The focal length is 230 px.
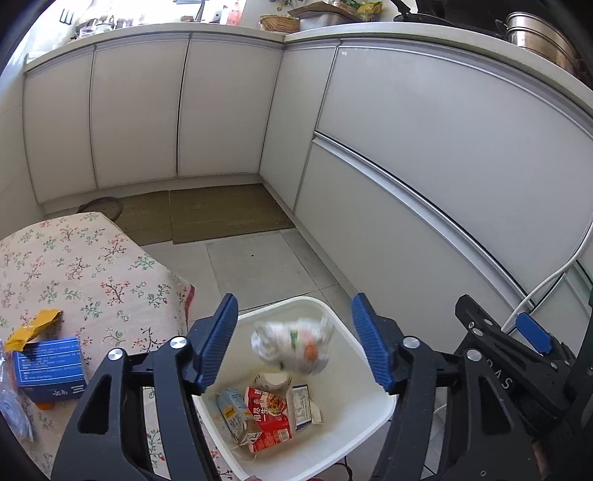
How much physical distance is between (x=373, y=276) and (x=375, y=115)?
1.288ft

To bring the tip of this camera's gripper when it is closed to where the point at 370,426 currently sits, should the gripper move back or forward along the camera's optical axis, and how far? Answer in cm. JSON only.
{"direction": "forward", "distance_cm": 6.6}

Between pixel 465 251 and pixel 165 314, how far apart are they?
48.9cm

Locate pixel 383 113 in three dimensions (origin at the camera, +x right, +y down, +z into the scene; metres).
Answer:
(0.198, -0.291, 0.432)

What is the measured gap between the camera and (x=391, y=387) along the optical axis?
0.202ft

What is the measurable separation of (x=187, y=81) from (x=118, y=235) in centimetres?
68.5

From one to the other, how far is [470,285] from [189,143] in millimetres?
1051

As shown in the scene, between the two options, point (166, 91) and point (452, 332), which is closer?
point (452, 332)

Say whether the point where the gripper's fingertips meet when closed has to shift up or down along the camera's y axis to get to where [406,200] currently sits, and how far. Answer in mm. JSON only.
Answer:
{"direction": "up", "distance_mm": 120}

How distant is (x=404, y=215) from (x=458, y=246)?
137 millimetres

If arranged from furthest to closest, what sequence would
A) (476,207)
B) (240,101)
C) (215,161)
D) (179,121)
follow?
(215,161) > (240,101) > (179,121) > (476,207)

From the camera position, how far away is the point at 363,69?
17.33 inches

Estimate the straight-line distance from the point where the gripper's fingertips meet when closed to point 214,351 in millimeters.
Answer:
61

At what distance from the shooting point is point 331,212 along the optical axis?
0.659 metres

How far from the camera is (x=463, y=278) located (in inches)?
13.15

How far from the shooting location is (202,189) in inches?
40.36

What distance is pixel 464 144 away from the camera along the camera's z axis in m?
0.293

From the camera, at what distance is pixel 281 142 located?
859 millimetres

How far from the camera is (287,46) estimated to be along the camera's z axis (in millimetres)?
700

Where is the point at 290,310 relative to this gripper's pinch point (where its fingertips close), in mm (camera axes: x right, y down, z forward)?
(-8, 68, 199)

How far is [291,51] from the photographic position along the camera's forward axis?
26.79 inches

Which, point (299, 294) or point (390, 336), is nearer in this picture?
point (390, 336)

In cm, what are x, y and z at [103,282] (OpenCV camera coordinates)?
(-30.0, 6.3, 25.8)

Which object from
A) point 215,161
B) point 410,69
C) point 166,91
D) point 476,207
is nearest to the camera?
point 476,207

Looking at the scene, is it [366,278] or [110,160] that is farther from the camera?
[110,160]

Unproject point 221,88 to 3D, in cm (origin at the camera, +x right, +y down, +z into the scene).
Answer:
(-30.5, -62.2, 73.8)

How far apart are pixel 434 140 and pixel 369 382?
42.8cm
